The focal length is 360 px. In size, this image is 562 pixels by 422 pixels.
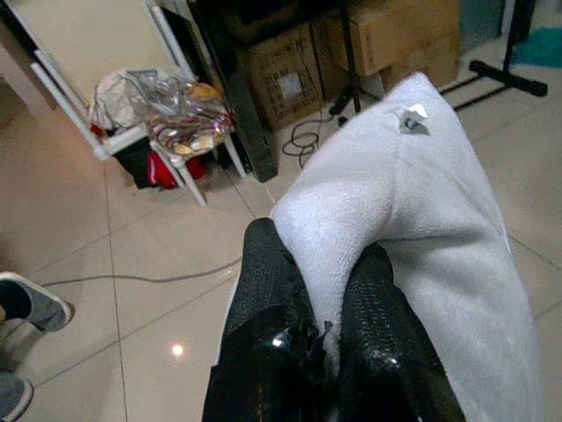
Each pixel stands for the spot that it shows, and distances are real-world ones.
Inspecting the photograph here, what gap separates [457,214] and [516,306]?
34 mm

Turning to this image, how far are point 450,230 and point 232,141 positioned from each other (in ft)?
4.103

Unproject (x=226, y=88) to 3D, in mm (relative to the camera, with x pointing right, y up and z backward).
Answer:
(-177, 376, -1129)

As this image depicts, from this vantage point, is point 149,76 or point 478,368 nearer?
point 478,368

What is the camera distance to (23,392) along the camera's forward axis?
101.9 centimetres

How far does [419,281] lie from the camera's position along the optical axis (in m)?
0.100

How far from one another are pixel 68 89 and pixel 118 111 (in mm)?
234

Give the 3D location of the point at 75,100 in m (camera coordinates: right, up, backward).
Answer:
(-0.843, 0.435, -1.449)

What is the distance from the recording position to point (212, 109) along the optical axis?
117.9 cm

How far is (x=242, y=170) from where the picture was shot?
1392mm

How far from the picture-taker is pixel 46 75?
1.253 m

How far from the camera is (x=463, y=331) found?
0.322 feet

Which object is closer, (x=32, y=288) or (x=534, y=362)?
(x=534, y=362)

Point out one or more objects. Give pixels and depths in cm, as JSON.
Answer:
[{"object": "pillow", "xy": [421, 202], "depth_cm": 9.6}]

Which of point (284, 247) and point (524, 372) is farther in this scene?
point (524, 372)

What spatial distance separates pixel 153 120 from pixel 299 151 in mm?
560

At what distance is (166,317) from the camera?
1.068 metres

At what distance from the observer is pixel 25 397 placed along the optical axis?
1013mm
